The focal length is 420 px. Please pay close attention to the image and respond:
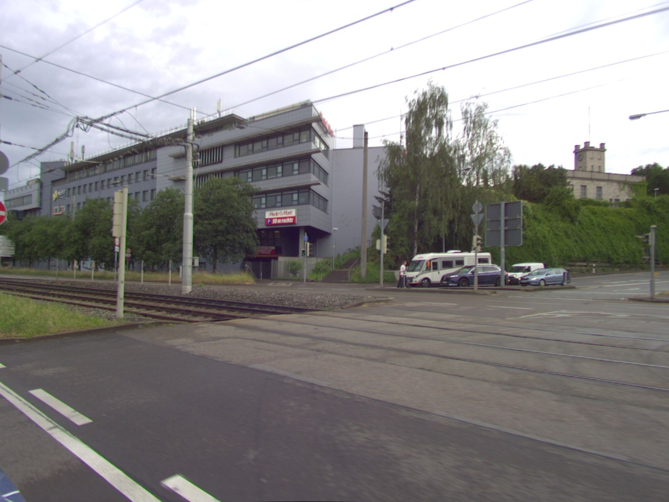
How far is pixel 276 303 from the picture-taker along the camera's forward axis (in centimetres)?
1645

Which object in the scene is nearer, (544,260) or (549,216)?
(544,260)

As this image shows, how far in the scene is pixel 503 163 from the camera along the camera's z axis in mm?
39750

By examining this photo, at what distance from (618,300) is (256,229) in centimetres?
3073

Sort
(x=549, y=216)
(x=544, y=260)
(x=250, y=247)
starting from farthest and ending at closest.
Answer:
(x=549, y=216), (x=544, y=260), (x=250, y=247)

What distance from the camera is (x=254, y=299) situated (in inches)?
689

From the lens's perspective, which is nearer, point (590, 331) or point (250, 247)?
point (590, 331)

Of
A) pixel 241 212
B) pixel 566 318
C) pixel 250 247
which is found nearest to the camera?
pixel 566 318

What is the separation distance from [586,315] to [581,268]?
43.4m

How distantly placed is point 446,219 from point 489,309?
25.0 metres

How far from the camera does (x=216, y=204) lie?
1525 inches

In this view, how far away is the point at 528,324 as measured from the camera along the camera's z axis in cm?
1082

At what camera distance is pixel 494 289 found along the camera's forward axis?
26.9 metres

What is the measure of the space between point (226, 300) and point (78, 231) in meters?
48.7

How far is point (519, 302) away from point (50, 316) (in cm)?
1703

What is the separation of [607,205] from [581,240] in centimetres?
1702

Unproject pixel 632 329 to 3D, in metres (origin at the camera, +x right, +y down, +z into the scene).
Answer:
(6.77, 1.75, 9.99)

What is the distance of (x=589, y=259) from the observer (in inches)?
2047

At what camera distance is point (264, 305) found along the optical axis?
16540mm

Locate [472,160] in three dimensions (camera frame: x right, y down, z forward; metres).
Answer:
(12.87, -8.23, 39.99)

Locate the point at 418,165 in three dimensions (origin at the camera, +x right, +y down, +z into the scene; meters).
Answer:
(7.75, -7.70, 39.43)

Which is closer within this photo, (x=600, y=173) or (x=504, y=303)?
(x=504, y=303)

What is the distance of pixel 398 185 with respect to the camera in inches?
1676
